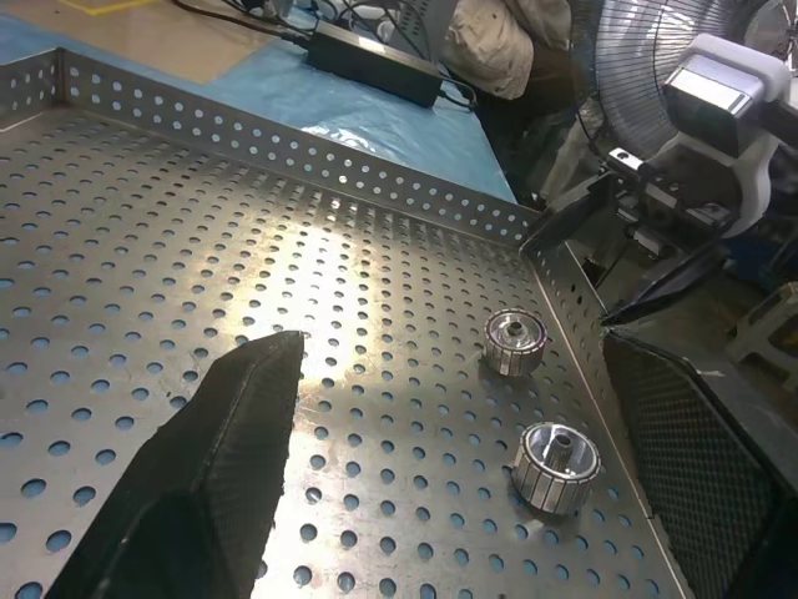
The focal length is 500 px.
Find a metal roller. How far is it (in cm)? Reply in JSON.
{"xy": [557, 462], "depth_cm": 21.5}
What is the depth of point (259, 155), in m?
0.393
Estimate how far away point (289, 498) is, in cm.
18.3
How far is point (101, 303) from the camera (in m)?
0.226
